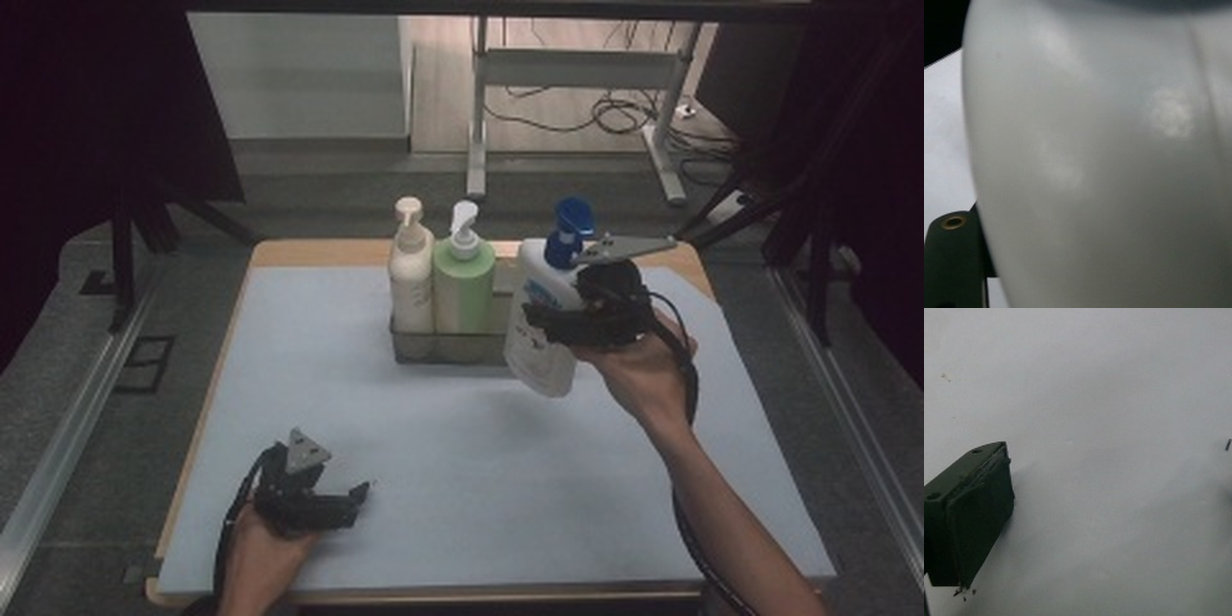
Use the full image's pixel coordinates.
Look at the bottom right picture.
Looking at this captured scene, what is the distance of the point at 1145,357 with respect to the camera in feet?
0.42

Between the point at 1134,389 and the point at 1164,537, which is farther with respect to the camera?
the point at 1134,389

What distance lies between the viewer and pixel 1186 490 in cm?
10.1

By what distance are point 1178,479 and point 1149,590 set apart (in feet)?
0.14

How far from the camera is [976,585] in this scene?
0.303 feet

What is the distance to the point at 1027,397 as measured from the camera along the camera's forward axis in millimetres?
123

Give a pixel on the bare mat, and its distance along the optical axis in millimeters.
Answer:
(1110, 385), 123 millimeters

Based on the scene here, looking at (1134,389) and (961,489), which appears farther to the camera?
(1134,389)

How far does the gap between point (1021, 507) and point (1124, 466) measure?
0.134 ft

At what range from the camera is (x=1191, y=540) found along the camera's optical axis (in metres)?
0.09

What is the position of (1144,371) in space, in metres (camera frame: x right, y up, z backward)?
(0.030, 0.041, -0.125)

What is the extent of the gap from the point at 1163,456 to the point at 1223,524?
3.3 centimetres

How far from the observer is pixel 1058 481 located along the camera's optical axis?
10.6cm

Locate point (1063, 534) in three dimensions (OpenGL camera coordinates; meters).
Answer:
(-0.005, -0.025, -0.097)

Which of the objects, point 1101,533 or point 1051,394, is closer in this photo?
point 1101,533

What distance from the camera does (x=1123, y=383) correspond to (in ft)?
0.40

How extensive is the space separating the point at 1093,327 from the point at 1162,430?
0.07 m

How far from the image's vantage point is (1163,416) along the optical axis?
0.375 feet
